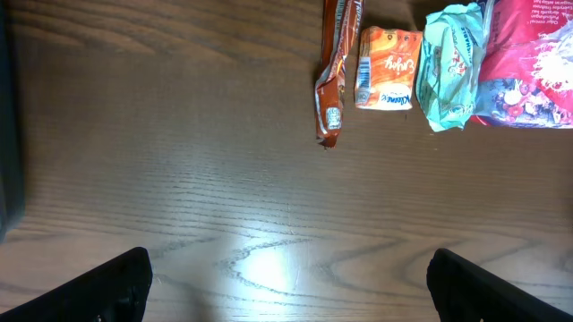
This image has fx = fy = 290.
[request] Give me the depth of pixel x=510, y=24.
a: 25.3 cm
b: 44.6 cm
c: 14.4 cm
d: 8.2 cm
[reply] a: 25.3 cm
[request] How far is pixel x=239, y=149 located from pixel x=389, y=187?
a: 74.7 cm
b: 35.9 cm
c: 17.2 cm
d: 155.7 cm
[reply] c: 17.2 cm
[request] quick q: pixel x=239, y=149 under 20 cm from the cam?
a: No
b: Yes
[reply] a: No
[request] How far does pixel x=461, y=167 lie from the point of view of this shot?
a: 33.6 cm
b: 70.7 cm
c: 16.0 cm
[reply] a: 33.6 cm
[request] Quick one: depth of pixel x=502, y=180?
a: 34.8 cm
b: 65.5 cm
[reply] a: 34.8 cm
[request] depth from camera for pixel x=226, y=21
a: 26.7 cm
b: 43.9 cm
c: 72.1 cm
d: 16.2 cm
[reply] a: 26.7 cm
